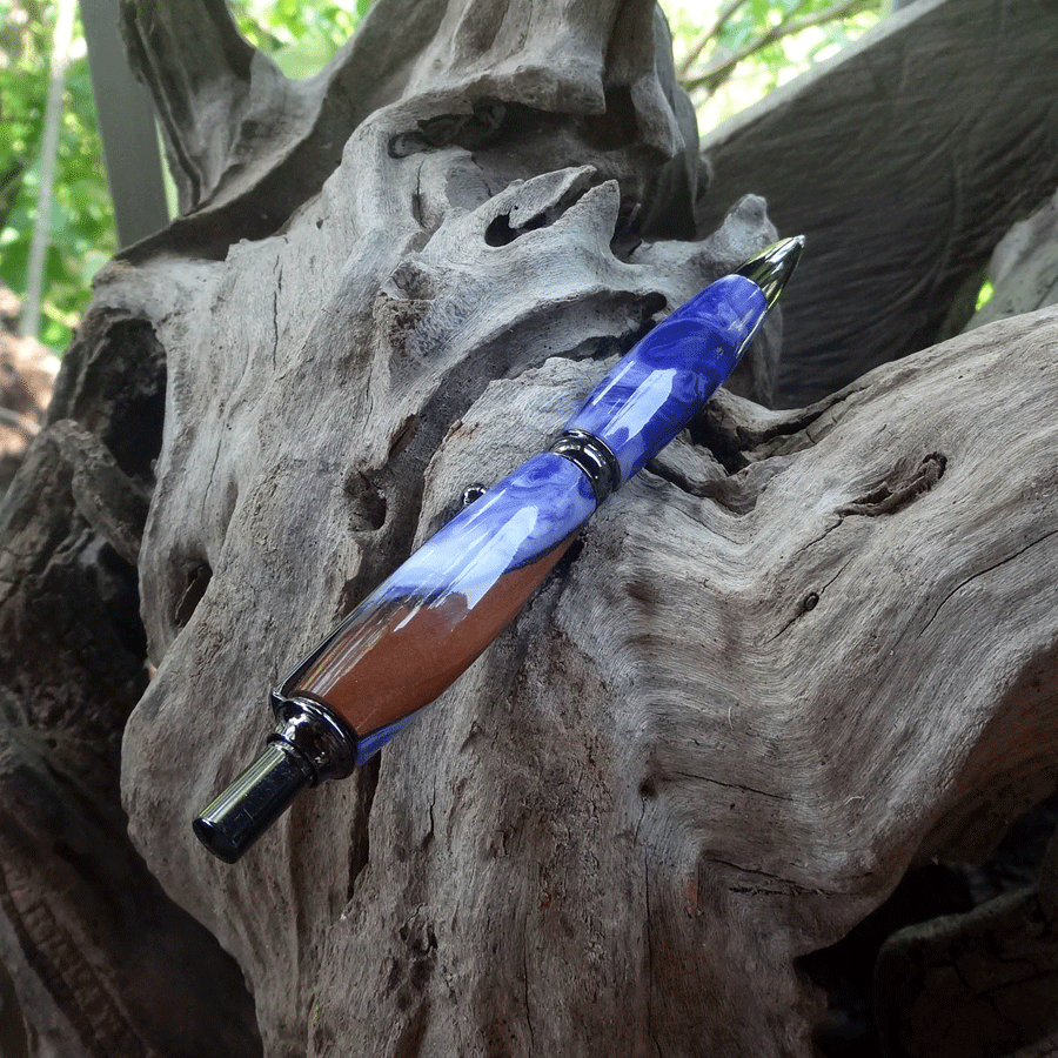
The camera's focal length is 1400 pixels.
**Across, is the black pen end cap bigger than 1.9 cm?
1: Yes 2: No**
2

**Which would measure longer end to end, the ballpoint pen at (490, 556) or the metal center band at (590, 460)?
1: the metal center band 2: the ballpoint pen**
2

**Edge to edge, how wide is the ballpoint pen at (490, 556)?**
1.7 cm

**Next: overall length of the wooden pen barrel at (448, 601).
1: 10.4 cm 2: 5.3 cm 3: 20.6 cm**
2

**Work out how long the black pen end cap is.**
1.9 cm

